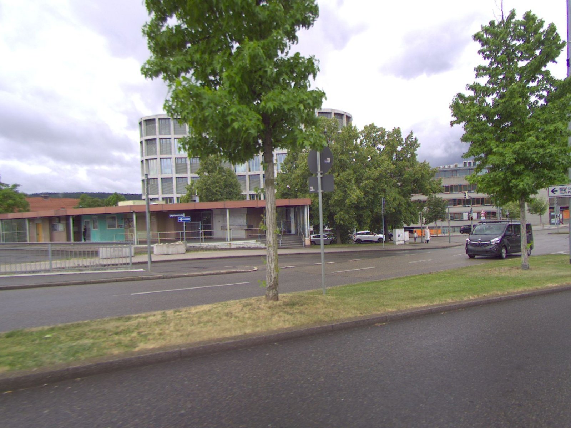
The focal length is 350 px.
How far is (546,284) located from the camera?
7.72 meters

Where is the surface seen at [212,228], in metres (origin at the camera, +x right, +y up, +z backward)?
(-6.53, -1.27, -31.23)

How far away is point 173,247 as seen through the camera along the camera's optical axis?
22030mm

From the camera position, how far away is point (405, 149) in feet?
114

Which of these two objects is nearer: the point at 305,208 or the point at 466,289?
the point at 466,289

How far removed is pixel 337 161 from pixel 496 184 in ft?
64.6

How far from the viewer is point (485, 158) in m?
10.8

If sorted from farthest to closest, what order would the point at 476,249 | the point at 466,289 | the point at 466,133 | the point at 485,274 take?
the point at 476,249
the point at 466,133
the point at 485,274
the point at 466,289

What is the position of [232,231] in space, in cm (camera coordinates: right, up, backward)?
(-460, -144, -3020)

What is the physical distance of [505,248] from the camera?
19837 millimetres

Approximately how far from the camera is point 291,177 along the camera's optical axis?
34.1 m

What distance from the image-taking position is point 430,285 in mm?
7512

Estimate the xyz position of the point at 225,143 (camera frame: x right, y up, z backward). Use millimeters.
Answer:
(-1000, 1131, -5840)

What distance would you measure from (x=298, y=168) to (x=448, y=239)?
57.4ft

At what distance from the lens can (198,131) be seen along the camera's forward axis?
4.90m

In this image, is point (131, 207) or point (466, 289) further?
point (131, 207)

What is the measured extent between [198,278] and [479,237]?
1652 cm

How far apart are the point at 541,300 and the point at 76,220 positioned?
3809 centimetres

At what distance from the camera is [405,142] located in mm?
34976

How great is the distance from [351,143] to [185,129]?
26.0 m

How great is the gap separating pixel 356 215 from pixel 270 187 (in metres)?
27.5

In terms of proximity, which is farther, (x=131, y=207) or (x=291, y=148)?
(x=131, y=207)

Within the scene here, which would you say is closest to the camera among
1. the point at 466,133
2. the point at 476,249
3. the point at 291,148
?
the point at 291,148
